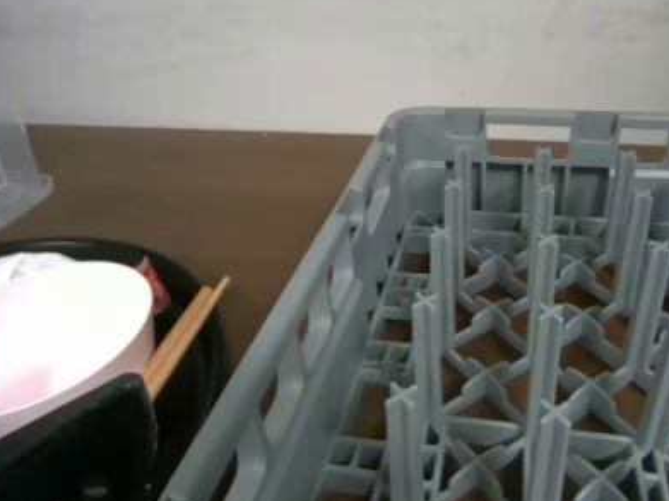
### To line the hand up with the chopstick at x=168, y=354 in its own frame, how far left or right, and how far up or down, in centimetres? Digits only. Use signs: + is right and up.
[-13.8, -13.6]

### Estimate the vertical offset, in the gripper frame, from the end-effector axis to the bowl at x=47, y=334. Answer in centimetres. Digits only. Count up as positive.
-14.6

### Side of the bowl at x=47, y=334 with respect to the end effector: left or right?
left

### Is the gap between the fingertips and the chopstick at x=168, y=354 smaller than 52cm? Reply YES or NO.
YES

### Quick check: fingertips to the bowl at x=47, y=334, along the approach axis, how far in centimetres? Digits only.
20.3

